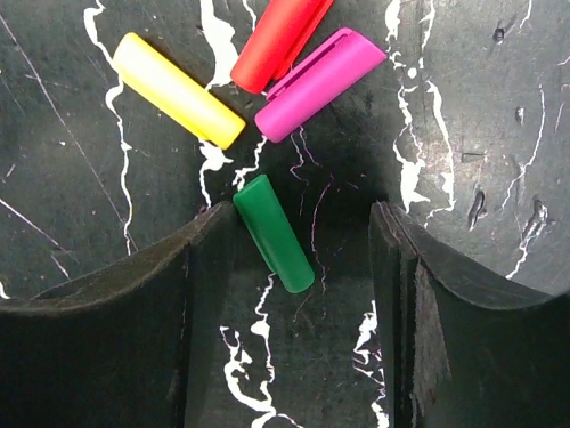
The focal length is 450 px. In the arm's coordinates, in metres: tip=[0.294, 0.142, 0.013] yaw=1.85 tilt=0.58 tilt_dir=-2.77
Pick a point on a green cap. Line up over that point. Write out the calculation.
Green cap: pixel (258, 204)
Spot straight below the gripper: (301, 208)
Offset right in the picture ~ -0.013 m
Offset up in the picture ~ 0.006 m
Picture right, in the arm's axes = (cos(yaw), sin(yaw)) = (cos(1.85), sin(1.85)) = (-0.276, 0.961)
Picture up, in the arm's axes = (-sin(yaw), cos(yaw)) = (-0.961, -0.276)
Move = offset right * picture right + offset up * picture up = -0.013 * (-0.276, 0.961) + 0.006 * (-0.961, -0.276) = (-0.002, -0.014) m
New position = tip + move = (0.294, 0.142) + (-0.002, -0.014) = (0.292, 0.128) m
Distance to move = sqrt((-0.002)**2 + (-0.014)**2) = 0.014 m
Lined up before the move (within 0.02 m)? 0.014 < 0.02, so yes
